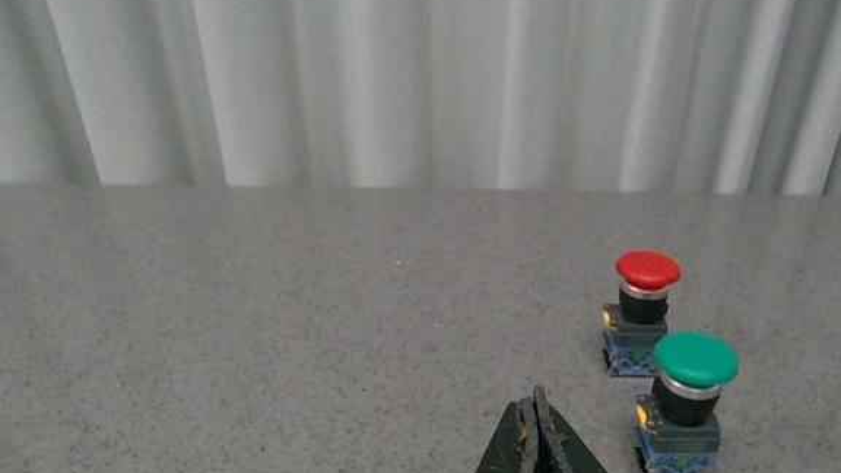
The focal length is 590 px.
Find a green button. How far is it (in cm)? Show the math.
Location: (698, 361)
Opposite edges: (656, 346), (736, 372)
Size in the image = √((736 - 656)² + (372 - 346)²) = 84 px
Real size ≈ 3.7 cm
Depth = focal length · real size / size in the image = 590 · 3.7 / 84 = 26.0 cm
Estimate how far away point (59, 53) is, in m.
0.619
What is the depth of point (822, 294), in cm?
47.2
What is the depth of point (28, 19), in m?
0.610
